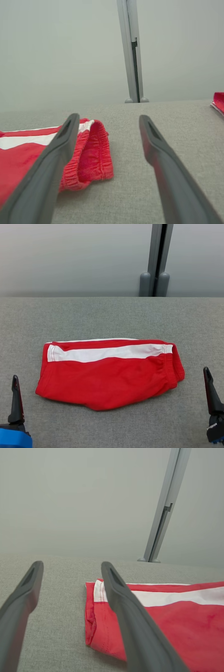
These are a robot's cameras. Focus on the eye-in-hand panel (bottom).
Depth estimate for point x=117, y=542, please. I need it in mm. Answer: 764mm
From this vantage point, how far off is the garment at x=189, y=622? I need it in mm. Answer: 250mm
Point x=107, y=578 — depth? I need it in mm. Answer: 93mm
